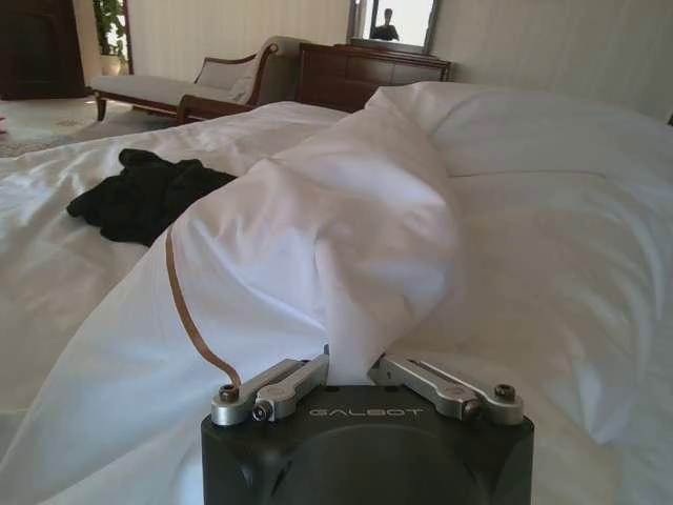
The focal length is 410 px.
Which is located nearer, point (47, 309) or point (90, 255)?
point (47, 309)

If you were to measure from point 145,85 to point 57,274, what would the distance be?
3676mm

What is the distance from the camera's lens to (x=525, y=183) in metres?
0.474

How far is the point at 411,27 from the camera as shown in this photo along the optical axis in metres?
3.244

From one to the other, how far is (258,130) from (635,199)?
974mm

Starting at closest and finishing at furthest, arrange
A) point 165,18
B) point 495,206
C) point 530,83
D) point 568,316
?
point 568,316 < point 495,206 < point 530,83 < point 165,18

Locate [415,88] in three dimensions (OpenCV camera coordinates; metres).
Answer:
(0.106, -0.211, 0.519)

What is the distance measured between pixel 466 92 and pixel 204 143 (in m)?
0.770

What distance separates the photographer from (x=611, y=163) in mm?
531

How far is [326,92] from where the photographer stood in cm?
321.9

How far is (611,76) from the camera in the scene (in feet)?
9.673

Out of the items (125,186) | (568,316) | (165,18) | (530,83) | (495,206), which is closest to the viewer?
(568,316)

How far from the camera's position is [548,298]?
14.50 inches

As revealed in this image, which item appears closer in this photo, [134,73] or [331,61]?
[331,61]

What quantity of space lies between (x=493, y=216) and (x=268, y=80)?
314.1 centimetres

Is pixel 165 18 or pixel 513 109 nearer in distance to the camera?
pixel 513 109

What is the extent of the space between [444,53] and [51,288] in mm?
3485

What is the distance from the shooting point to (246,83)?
331.8 centimetres

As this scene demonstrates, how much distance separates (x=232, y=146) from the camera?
1037 millimetres

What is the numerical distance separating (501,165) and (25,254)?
1.888ft

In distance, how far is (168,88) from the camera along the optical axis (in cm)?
354.6

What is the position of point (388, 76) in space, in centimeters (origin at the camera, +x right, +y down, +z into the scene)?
(41.3, -131.9, 302.0)

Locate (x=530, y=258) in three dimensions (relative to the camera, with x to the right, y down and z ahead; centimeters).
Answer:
(19.5, 0.3, 40.3)
